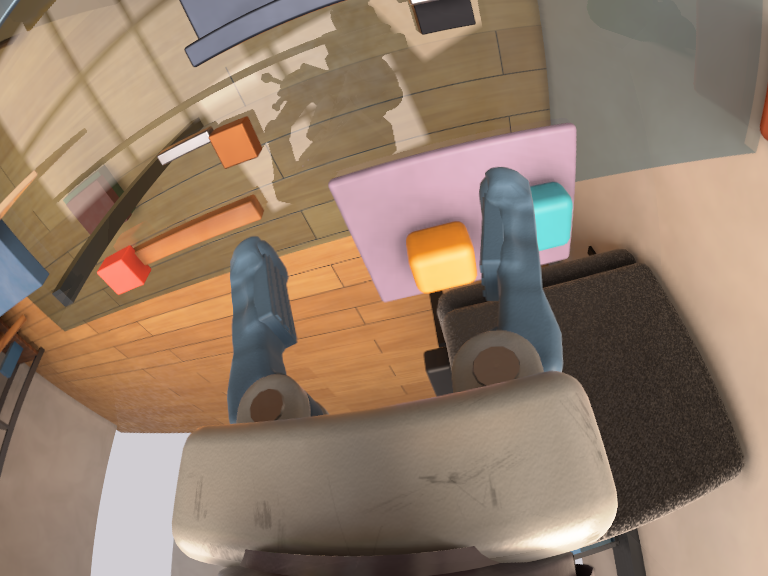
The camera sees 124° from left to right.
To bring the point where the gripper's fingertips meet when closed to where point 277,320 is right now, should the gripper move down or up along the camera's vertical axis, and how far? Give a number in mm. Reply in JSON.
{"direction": "down", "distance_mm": 31}

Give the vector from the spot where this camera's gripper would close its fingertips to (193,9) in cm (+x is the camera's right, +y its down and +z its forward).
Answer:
(-13.0, -17.2, 4.6)

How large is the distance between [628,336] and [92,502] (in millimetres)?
4346

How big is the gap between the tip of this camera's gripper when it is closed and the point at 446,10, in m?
0.19

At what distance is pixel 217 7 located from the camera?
170 millimetres

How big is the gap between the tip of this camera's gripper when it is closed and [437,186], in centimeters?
20.0

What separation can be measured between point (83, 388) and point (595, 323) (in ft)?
11.99

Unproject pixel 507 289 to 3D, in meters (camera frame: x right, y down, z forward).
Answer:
(0.029, 0.000, 0.078)

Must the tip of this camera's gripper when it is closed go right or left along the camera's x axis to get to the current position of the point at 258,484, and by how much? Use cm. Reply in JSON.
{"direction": "left", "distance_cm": 1.6}

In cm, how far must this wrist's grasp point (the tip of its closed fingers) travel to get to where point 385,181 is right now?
18.8

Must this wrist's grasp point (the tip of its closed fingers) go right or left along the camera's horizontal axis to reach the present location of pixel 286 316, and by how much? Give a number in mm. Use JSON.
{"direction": "left", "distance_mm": 27}

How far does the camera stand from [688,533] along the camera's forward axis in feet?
1.51

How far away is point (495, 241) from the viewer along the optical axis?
0.09 metres

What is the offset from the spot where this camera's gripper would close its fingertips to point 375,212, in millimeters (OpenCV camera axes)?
(-5, -47, 199)

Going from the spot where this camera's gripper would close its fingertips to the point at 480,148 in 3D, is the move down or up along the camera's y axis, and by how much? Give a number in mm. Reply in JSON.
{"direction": "up", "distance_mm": 95}

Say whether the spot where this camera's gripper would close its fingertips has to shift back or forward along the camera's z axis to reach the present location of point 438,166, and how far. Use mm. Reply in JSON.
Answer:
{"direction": "forward", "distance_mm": 166}

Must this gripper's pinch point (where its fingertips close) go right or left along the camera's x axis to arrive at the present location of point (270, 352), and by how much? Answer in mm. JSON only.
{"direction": "left", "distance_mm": 28}

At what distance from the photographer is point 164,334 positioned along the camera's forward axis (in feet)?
5.60

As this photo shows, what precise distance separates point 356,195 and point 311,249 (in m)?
1.06

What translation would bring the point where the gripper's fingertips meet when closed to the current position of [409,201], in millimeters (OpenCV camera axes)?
(26, -56, 192)
